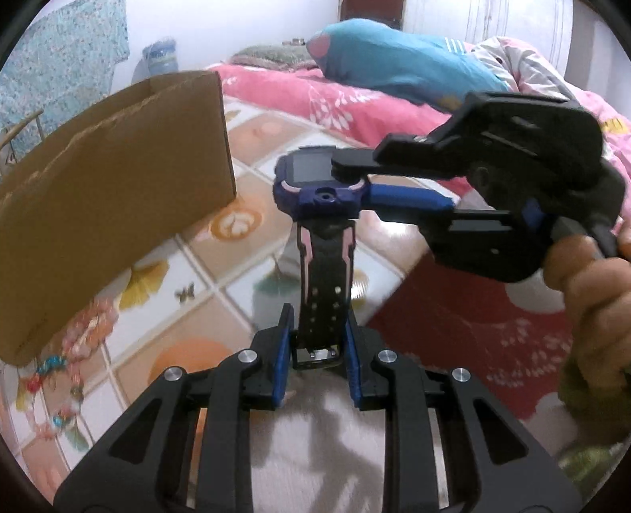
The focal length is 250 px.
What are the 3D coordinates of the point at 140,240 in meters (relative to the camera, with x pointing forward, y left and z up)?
(0.149, 0.131, 0.012)

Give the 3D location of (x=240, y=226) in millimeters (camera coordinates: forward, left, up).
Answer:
(180, 57, 23)

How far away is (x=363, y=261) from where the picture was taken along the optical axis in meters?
0.16

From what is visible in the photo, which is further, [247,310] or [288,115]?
[288,115]

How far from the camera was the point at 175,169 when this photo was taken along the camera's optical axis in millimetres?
143

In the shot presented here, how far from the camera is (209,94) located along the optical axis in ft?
0.42

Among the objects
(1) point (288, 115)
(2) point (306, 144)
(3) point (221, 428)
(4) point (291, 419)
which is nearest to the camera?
(3) point (221, 428)

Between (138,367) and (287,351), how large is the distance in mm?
98

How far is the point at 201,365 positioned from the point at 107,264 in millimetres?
108

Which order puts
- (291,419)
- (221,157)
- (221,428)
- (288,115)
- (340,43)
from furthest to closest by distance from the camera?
(340,43) → (288,115) → (221,157) → (291,419) → (221,428)

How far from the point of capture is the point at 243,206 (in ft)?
0.64

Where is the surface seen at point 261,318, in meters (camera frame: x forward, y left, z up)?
(0.133, 0.031, -0.035)

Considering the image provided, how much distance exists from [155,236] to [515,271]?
0.23 metres

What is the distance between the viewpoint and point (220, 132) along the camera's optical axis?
0.15 metres

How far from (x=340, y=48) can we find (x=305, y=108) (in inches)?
8.18

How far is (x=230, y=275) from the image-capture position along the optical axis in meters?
0.15

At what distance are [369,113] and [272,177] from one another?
0.667ft

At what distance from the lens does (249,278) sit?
0.15 meters

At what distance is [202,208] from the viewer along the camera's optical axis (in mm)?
182

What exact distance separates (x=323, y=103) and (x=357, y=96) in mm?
58

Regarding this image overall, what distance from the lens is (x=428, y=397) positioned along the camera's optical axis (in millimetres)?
63

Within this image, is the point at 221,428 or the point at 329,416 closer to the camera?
the point at 221,428

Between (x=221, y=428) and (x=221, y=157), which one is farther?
(x=221, y=157)
